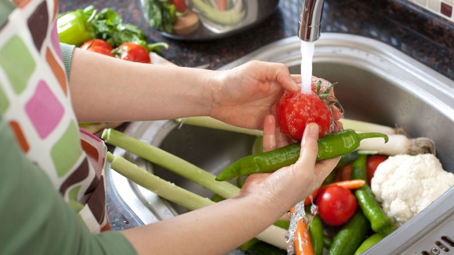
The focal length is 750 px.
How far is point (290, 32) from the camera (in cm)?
111.8
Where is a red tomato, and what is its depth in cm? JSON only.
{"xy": [302, 113], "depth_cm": 82.8}
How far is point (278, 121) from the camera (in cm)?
88.6
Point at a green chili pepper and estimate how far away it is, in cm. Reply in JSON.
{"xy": [293, 153], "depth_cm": 84.9}
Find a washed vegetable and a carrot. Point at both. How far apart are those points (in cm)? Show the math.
Washed vegetable: at (181, 195), depth ≈ 93.7 cm
Carrot: at (347, 184), depth ≈ 98.2 cm
Difference across the image ≈ 21.5 cm
Depth difference = 98.2 − 93.7 = 4.5 cm
Distance = √(difference across the image² + depth difference²) = √(21.5² + 4.5²) = 22.0 cm
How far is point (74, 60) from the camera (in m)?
0.80
